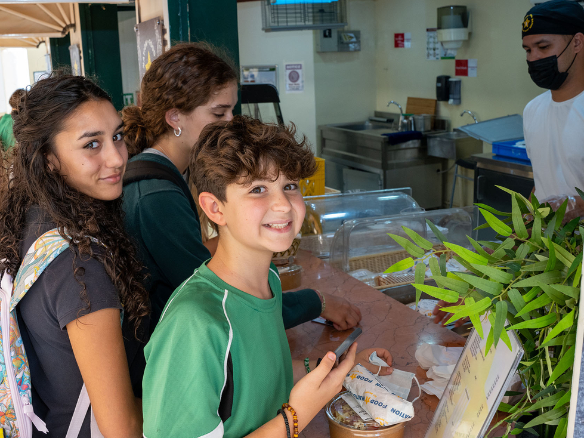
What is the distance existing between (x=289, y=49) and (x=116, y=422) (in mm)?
7777

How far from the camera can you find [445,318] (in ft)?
6.71

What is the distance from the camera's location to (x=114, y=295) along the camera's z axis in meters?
1.25

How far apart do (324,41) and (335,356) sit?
765cm

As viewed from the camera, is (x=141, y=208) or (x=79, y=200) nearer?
(x=79, y=200)

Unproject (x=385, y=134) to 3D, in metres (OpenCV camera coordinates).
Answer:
(1.09, -0.99, 7.25)

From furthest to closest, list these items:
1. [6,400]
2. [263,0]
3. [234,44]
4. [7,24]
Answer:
[263,0] > [7,24] > [234,44] > [6,400]

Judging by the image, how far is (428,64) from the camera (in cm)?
788

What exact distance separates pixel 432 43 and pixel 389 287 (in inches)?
233

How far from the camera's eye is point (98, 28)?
5.39m

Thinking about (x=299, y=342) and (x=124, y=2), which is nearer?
(x=299, y=342)

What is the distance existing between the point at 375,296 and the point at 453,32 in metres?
5.54

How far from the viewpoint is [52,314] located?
1.25 meters

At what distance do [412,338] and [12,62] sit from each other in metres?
11.2

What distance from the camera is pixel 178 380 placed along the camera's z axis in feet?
3.44

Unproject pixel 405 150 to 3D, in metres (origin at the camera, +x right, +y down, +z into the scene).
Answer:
(1.33, -0.82, 7.30)

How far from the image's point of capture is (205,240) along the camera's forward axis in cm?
223

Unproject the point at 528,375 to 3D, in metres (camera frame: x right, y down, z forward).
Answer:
(0.40, 0.27, 1.07)

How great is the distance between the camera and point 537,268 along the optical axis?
3.30ft

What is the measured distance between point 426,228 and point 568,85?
0.93 m

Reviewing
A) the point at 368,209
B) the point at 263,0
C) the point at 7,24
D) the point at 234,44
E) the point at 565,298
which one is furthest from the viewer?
the point at 263,0

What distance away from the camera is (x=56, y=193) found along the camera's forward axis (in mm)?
1346
